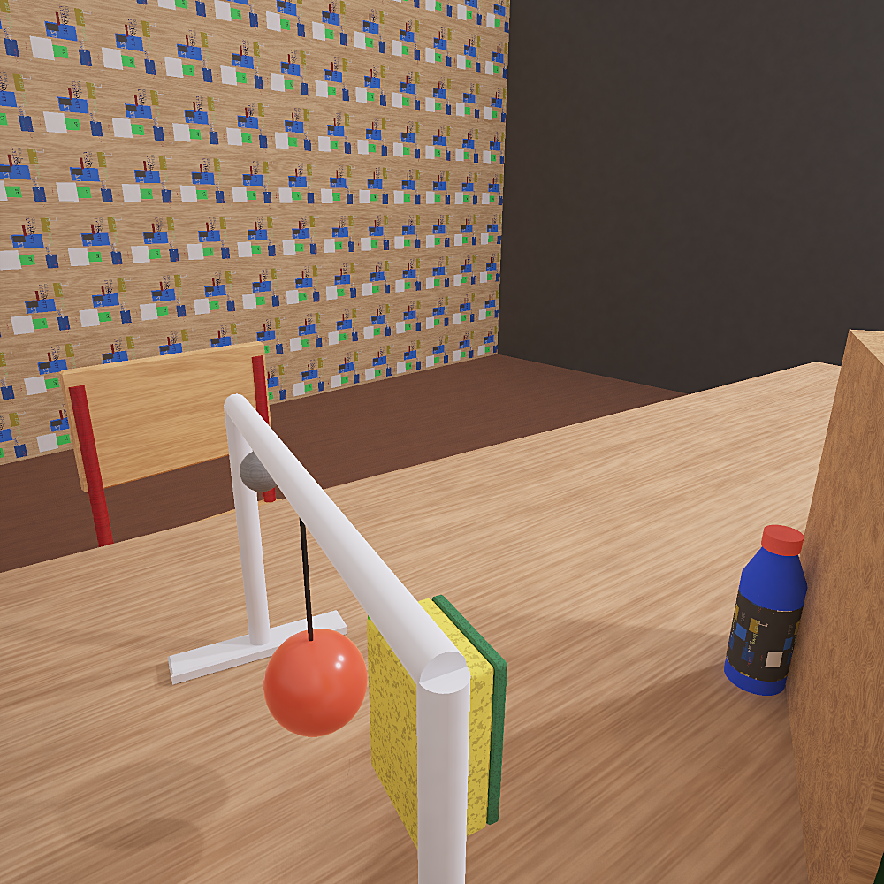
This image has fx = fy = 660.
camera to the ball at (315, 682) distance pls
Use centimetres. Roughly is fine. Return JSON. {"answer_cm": 40}
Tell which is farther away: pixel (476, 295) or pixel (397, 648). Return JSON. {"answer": "pixel (476, 295)"}
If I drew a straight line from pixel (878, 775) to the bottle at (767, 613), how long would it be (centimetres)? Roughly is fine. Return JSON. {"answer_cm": 24}
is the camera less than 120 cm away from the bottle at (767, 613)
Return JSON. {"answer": true}
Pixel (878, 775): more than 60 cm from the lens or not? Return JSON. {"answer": false}
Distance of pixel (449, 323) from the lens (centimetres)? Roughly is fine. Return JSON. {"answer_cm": 487}
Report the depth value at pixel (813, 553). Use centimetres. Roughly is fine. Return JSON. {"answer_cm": 54}
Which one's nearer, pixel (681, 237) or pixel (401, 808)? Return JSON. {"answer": "pixel (401, 808)"}
